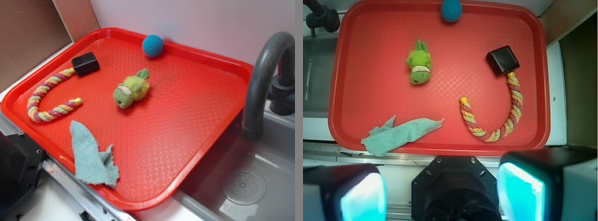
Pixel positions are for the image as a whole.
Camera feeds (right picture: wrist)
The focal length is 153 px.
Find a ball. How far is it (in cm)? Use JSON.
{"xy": [451, 10], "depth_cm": 28.0}
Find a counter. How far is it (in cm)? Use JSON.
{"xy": [555, 92], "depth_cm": 30.0}
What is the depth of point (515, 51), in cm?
29.9
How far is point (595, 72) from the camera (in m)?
0.232
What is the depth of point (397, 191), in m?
0.275
